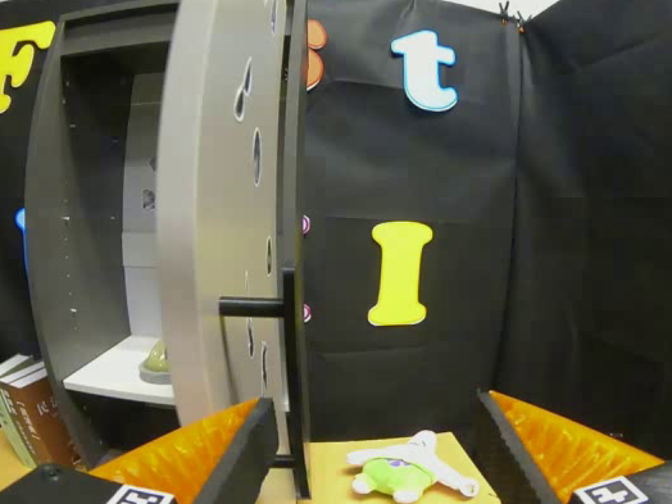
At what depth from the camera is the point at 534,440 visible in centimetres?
10.7

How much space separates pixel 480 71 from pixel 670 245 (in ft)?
2.455

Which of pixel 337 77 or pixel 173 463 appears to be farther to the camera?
pixel 337 77

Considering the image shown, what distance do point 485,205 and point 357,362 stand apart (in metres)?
0.589

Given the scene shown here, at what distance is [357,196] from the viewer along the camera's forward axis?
1028 mm

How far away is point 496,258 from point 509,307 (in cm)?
16.4

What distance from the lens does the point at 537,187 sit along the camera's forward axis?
39.63 inches

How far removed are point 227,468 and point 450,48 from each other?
120.7 cm

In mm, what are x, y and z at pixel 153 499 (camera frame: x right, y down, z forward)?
(-44, 67, 75)

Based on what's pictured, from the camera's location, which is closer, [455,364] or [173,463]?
[173,463]

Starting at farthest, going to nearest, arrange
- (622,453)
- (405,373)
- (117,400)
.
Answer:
(405,373) → (117,400) → (622,453)

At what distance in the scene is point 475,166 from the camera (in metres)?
1.057

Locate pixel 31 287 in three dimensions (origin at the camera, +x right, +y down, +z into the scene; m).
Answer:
(-0.422, 0.065, 0.468)

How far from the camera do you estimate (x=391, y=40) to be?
0.988 metres

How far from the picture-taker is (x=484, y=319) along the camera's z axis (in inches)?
43.56

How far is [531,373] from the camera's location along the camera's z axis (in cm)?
100.5

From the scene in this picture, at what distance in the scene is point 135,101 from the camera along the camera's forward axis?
0.726 metres
